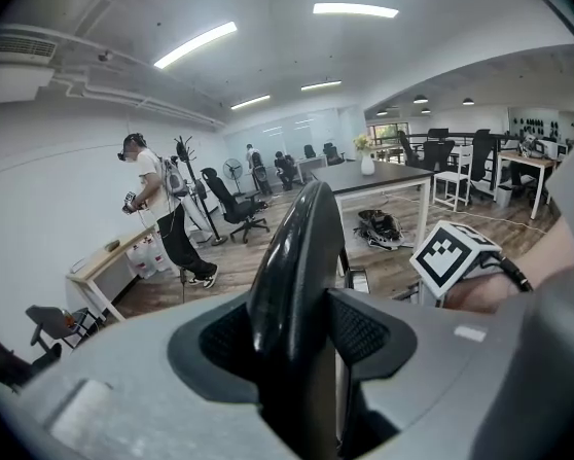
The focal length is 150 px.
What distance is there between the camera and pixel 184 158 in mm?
1914

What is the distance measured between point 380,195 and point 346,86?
14.192 feet

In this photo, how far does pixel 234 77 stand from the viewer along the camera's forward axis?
3154 millimetres

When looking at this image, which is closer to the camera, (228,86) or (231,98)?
(228,86)

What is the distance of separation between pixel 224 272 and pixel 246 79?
5.506 metres

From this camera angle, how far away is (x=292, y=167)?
15.242 ft

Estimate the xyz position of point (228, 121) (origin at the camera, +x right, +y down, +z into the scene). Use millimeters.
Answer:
(-2159, -3876, 4654)

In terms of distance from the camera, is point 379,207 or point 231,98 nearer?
point 379,207

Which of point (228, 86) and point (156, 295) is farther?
point (228, 86)

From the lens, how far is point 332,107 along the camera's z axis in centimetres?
423.3

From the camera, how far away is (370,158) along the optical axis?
1.033 m

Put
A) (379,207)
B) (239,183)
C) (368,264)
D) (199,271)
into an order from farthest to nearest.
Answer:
(239,183)
(379,207)
(199,271)
(368,264)

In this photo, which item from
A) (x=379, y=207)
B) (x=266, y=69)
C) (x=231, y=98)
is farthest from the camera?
(x=231, y=98)

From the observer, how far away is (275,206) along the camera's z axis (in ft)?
11.545

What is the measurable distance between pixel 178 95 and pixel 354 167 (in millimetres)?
4596

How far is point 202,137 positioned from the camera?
157.83 inches

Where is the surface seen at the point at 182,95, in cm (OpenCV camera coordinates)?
(-282.6, -346.7, 274.3)

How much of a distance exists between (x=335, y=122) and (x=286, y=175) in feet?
8.749

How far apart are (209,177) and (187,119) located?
10.859 ft

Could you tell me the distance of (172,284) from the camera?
5.723 ft

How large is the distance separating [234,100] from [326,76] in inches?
127.02

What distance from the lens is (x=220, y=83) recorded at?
3.238 m

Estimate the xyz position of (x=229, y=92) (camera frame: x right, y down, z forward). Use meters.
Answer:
(-1.933, -4.459, 3.769)
